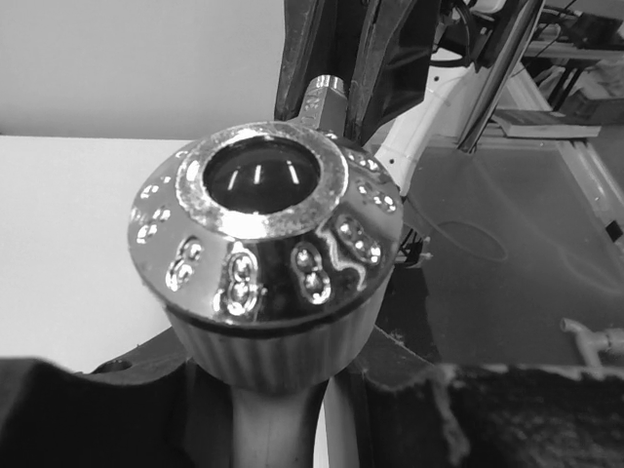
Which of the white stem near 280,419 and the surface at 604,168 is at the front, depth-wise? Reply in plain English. The white stem near 280,419 is closer to the camera.
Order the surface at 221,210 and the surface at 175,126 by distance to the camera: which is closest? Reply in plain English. The surface at 221,210, by the look of it.
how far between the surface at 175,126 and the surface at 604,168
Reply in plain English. Straight line: 90.0 centimeters.
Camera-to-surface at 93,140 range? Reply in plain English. I'd estimate 81.7 centimeters.
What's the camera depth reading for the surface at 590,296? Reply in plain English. Looks like 69.9 centimeters.
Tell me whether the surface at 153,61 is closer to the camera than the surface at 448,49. no
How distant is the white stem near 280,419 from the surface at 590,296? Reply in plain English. I get 77.3 centimeters.
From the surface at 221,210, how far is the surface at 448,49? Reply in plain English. Around 57.1 centimeters, point to point.
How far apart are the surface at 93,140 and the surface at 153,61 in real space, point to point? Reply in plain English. That's roughly 20.0 centimeters.
